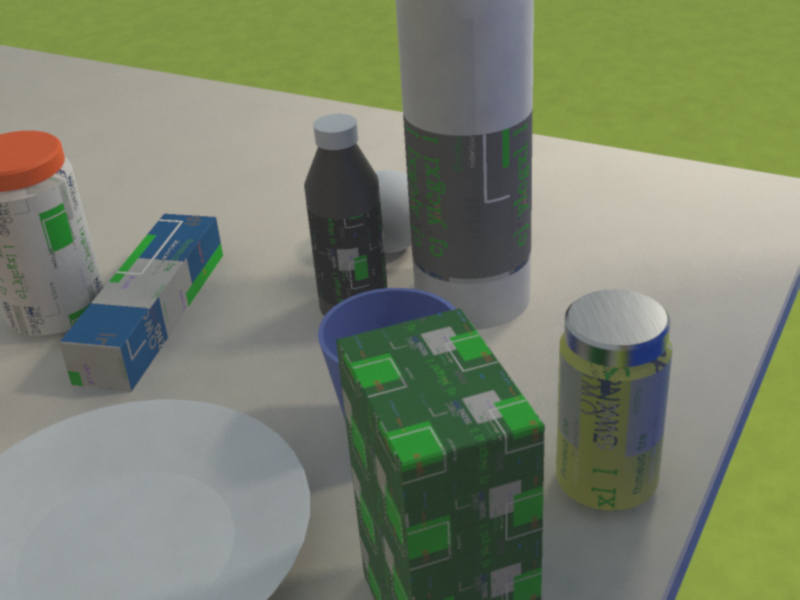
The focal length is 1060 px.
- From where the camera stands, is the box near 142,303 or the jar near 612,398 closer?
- the jar
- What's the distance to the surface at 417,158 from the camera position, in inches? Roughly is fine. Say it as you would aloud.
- twenty-eight inches
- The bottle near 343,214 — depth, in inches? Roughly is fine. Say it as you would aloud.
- twenty-nine inches
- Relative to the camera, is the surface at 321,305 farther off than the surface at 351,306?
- yes
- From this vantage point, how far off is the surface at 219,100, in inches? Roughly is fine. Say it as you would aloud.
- forty-five inches
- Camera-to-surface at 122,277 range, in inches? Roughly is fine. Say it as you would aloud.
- thirty-one inches
